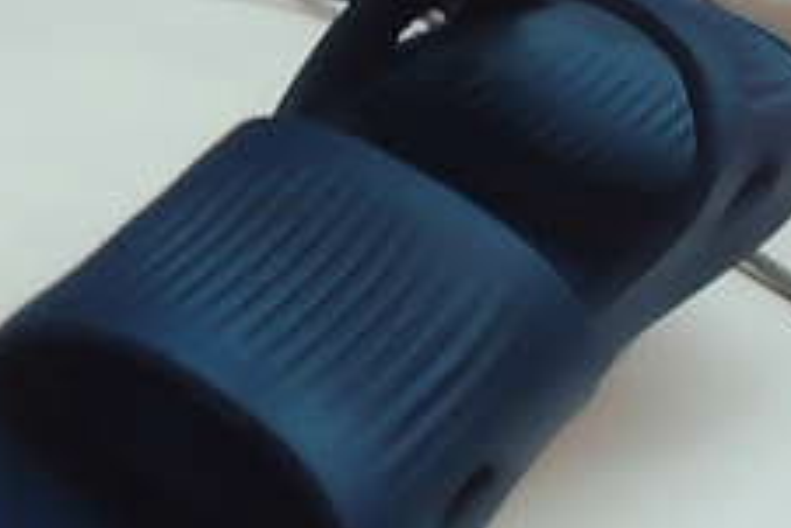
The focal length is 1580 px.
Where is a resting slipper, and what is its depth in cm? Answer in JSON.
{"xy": [194, 487], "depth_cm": 32.5}
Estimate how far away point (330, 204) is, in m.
0.357
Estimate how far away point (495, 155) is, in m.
0.414
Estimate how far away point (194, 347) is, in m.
0.321
